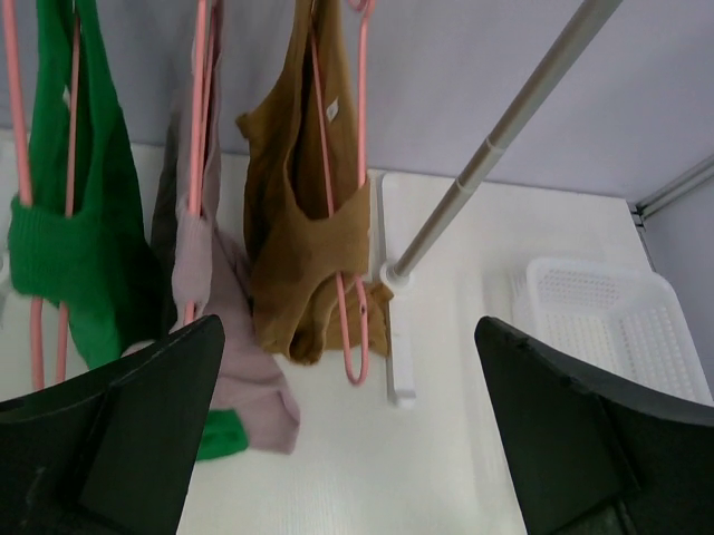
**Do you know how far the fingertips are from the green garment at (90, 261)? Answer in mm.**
About 198 millimetres straight-line.

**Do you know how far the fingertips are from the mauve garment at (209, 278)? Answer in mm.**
About 117 millimetres straight-line.

